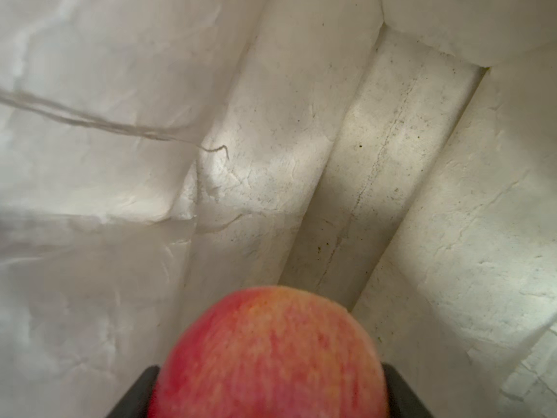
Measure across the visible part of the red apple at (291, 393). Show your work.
Actual size ≈ 5.3 cm
Edge pixels: (153, 393), (386, 393)
Size in pixels = 386 − 153 = 233 px
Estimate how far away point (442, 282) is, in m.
0.202
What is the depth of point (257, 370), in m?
0.071
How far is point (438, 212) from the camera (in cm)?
21.3
